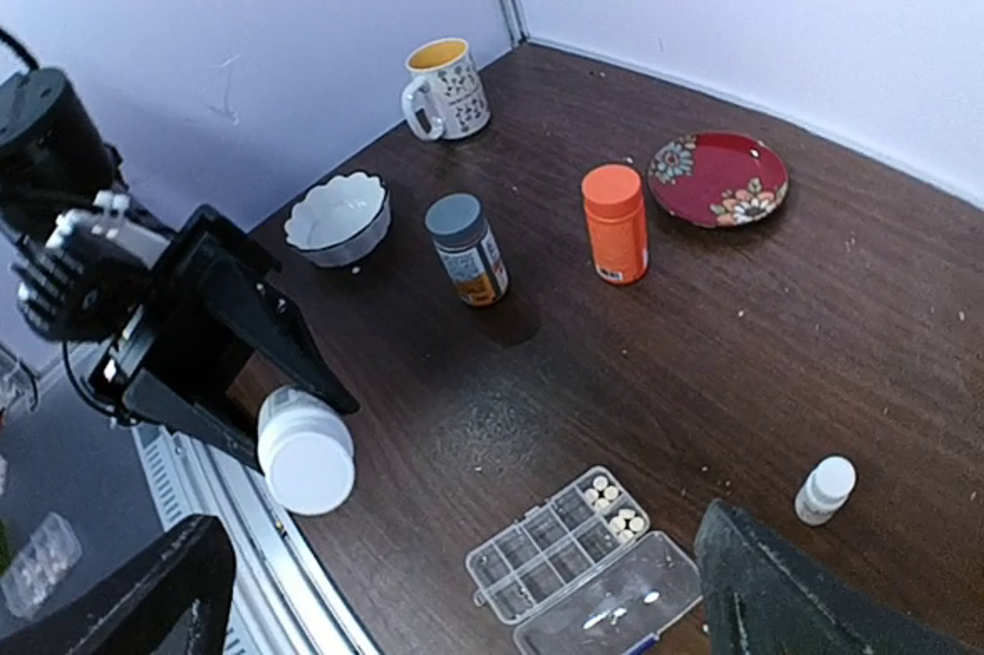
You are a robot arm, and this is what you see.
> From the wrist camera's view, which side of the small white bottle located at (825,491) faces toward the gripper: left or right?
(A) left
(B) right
(A)
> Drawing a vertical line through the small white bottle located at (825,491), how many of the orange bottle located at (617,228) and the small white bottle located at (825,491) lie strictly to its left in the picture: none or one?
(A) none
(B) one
(B)
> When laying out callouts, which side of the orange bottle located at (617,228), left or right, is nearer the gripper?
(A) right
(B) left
(B)
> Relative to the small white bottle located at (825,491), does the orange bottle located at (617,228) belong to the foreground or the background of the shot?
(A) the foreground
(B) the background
(B)
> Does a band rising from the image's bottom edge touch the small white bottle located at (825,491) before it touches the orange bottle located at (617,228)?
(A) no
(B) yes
(B)
